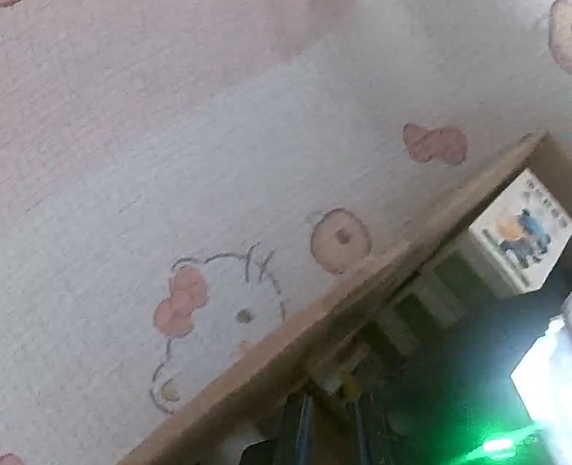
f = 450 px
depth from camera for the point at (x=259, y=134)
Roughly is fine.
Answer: The point at (x=259, y=134) sits about 41 cm away.
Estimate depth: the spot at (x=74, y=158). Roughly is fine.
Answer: 34 cm or so.
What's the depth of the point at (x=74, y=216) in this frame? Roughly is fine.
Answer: It's about 33 cm away.
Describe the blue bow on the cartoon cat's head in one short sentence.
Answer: The bow on the cartoon cat's head is pink, not blue.
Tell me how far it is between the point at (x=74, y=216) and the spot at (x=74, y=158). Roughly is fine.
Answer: About 5 cm, straight-line.
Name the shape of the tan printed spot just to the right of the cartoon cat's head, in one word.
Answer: Round
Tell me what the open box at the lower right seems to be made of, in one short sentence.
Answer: It seems to be made of cardboard.
